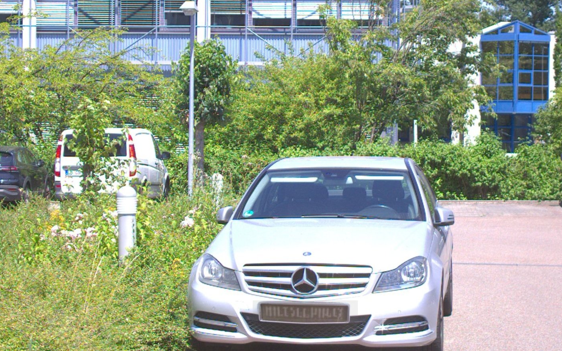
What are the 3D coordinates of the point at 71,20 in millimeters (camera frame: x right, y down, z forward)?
(-7173, -5262, 46662)

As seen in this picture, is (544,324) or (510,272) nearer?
(544,324)

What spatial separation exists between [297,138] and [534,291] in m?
20.6

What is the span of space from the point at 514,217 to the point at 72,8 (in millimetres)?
23064

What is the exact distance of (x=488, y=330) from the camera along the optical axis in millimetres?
11537

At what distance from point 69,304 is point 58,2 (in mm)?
38680

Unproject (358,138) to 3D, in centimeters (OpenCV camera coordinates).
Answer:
(200, -95, 3510)

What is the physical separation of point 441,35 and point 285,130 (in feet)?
17.6

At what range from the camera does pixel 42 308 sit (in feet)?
26.8

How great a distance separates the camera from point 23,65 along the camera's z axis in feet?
120

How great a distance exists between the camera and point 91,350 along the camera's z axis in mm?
7635

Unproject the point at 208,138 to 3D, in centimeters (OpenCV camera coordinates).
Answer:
(-168, -85, 3157)

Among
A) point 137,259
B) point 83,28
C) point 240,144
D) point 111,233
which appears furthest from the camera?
point 83,28

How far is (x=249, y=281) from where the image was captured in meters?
9.17

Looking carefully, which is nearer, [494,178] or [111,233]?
[111,233]

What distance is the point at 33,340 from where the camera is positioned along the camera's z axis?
24.7 ft

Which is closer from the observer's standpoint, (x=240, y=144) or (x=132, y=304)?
(x=132, y=304)

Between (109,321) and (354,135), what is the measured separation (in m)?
26.9

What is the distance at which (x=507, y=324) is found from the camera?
39.1 feet

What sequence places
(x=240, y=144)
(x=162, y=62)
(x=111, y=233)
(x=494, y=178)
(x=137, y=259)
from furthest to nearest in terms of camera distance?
(x=162, y=62)
(x=240, y=144)
(x=494, y=178)
(x=111, y=233)
(x=137, y=259)

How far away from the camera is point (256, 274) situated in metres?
9.19

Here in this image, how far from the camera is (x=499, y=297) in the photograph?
46.3 feet

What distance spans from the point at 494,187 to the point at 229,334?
25368mm
